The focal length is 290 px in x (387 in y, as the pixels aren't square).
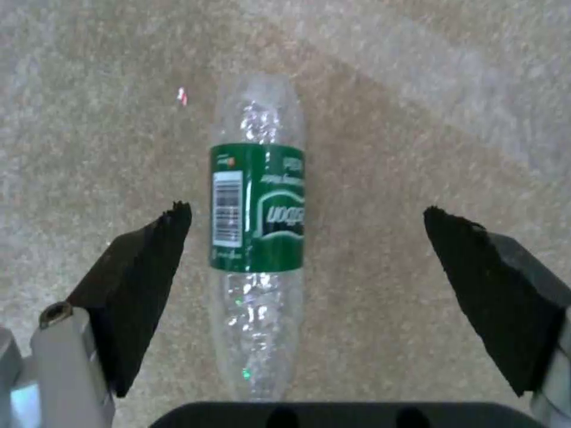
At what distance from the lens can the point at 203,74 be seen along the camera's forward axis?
0.226m

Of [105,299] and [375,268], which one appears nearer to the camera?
[105,299]

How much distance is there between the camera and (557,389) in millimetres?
70

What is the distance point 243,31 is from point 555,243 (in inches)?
10.88

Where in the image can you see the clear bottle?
[257,238]

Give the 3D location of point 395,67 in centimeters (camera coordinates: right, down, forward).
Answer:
(8.8, -8.9, 23.2)

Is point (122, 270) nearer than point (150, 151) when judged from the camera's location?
Yes

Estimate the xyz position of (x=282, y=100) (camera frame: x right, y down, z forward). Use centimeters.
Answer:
(-0.2, -5.3, 17.9)

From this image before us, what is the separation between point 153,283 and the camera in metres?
0.093

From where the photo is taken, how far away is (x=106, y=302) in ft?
0.231

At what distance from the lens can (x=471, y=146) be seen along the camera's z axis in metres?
0.230

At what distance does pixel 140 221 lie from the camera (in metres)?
0.217

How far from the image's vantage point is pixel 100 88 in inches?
8.73

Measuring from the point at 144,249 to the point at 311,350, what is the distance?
156mm

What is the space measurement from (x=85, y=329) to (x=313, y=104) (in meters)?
0.195

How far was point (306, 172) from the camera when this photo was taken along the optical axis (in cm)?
22.4

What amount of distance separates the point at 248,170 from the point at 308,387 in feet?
0.428
